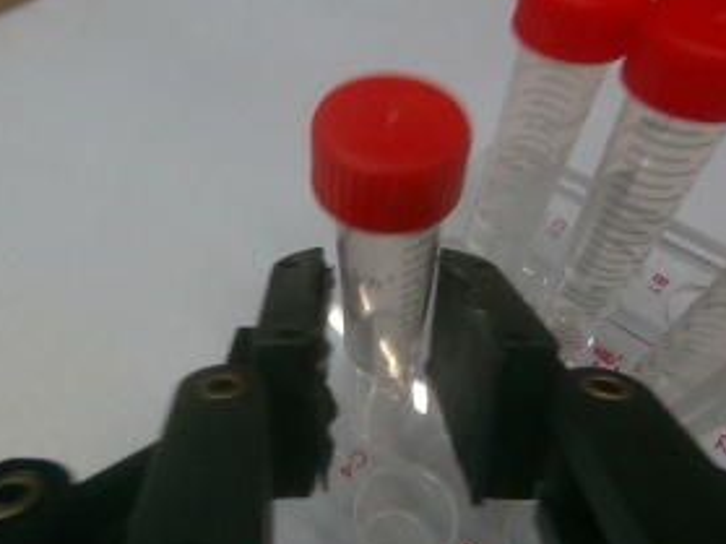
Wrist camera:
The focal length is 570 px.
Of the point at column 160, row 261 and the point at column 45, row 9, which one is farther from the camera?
point at column 45, row 9
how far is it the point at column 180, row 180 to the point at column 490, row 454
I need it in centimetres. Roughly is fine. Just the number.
20
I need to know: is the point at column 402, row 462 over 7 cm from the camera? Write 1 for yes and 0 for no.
1
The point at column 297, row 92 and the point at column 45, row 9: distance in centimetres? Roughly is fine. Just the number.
18
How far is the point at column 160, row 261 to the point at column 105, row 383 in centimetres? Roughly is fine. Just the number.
5
